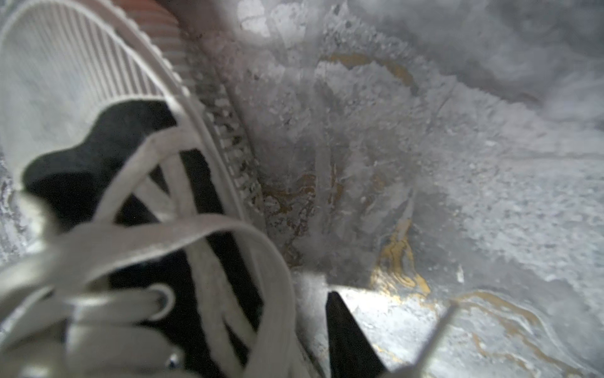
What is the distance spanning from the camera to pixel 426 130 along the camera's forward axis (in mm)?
80

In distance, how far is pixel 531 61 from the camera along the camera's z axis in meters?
0.070

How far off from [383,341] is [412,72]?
0.366ft

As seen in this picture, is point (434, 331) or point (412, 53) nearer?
point (412, 53)

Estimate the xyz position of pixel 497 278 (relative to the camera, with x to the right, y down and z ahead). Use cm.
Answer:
(8.4, 3.6, 8.6)

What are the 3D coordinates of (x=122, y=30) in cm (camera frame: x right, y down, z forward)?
(-5.0, -4.3, 6.2)

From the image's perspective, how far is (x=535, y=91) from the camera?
0.233ft

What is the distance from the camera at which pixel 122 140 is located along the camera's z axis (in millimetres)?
65

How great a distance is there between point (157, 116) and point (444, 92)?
100mm

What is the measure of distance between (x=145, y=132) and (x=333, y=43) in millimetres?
71

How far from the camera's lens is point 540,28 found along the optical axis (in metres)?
0.068

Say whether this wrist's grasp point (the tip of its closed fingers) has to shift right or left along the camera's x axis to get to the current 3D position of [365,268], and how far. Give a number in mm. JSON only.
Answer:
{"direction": "right", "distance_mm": 32}

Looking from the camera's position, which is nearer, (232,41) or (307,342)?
(232,41)

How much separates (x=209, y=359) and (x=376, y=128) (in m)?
0.092

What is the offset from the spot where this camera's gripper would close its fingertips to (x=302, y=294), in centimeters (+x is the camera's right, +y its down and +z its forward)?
(0.4, 0.0, 1.0)

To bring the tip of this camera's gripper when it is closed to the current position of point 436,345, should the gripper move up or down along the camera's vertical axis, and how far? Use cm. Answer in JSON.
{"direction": "down", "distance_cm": 1.8}

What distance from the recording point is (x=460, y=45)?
72mm

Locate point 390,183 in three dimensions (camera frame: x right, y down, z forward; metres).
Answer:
(0.040, -0.001, 0.086)

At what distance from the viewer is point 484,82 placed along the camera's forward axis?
0.240ft

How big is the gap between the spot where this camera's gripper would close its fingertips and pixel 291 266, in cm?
1.6

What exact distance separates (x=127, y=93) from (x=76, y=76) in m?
0.019

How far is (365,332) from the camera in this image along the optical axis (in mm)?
103

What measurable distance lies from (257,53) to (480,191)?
0.328 ft

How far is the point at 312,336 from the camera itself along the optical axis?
10.9 centimetres

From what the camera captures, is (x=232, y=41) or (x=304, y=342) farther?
(x=304, y=342)
